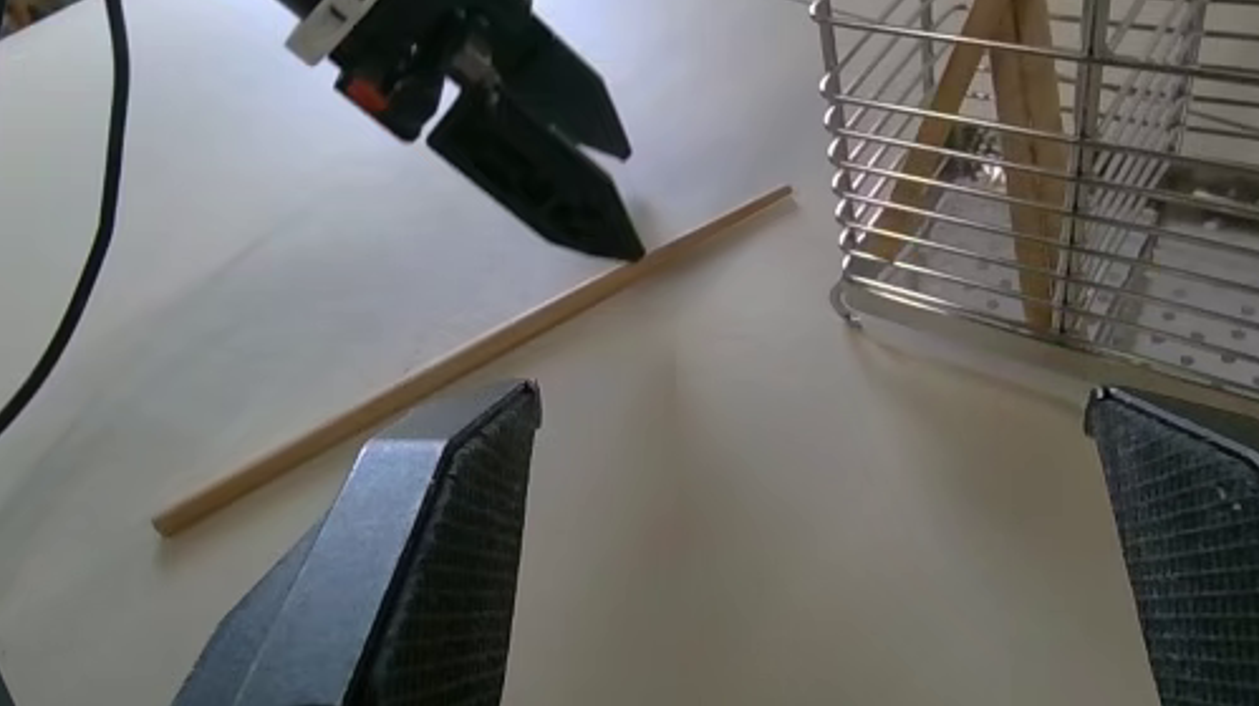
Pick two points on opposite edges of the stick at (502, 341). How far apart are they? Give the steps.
Physical size ≈ 24.0 cm
Edges: (155, 529), (788, 187)
Size in the image = √((788 - 155)² + (529 - 187)²) = 719 px
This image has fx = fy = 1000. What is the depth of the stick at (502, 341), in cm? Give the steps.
Distance from the camera = focal length × physical size / size in the image = 1000 × 24.0 / 719 = 33.4 cm
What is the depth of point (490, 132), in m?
0.306
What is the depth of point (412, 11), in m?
0.287
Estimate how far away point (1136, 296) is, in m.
0.282
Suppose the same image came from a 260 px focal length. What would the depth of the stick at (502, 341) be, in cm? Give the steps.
Distance from the camera = focal length × physical size / size in the image = 260 × 24.0 / 719 = 8.7 cm
